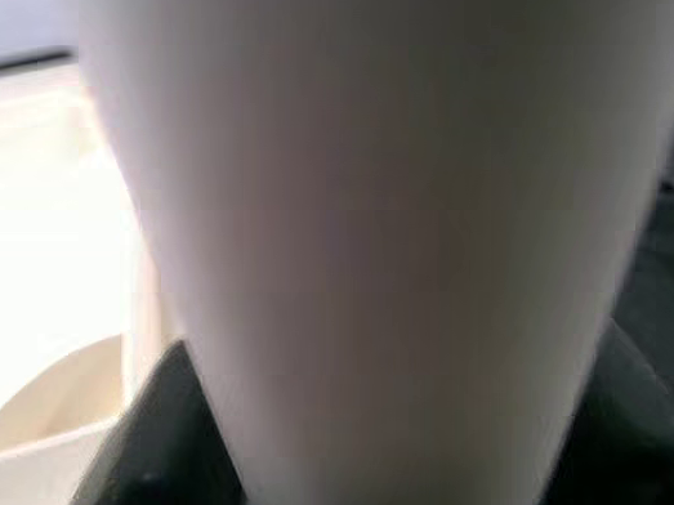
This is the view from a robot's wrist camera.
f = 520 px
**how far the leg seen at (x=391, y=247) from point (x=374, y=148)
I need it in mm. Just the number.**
9

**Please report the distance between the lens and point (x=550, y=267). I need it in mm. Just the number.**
51

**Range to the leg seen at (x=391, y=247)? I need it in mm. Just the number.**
47

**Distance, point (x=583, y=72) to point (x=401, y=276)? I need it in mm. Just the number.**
22

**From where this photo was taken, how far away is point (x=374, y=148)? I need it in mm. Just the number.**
43

